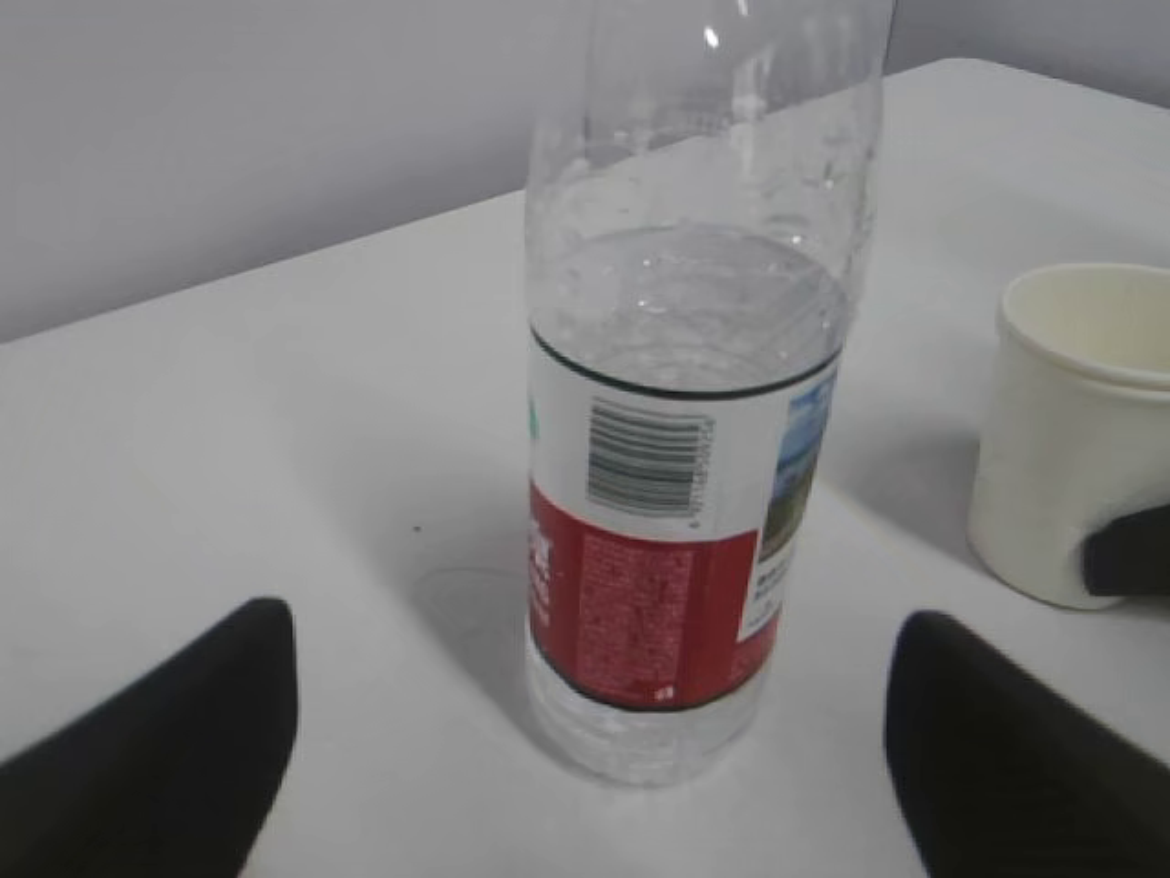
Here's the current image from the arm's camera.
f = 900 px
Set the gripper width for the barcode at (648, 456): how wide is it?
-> 22 mm
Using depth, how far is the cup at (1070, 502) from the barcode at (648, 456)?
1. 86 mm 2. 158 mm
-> 2
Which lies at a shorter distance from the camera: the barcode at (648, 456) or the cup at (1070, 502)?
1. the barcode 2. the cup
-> 1
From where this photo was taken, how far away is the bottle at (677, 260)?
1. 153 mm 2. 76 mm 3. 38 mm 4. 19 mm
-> 1
